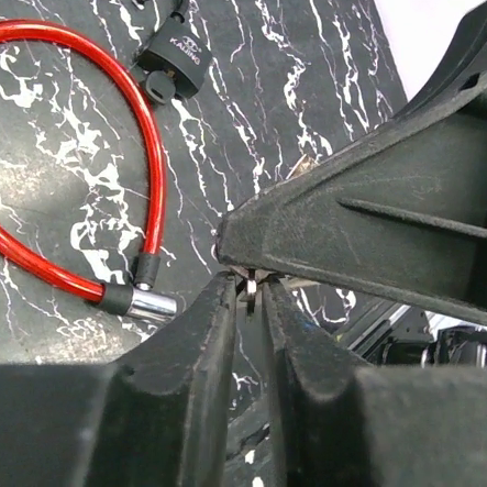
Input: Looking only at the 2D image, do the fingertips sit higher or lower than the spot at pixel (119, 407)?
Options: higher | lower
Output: higher
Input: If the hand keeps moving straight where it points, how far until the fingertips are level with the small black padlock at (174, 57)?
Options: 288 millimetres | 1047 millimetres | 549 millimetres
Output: 288 millimetres
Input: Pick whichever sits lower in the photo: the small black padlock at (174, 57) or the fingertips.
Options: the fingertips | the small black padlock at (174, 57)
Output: the fingertips
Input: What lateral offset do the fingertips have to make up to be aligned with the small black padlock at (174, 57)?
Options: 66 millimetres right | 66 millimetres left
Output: 66 millimetres left
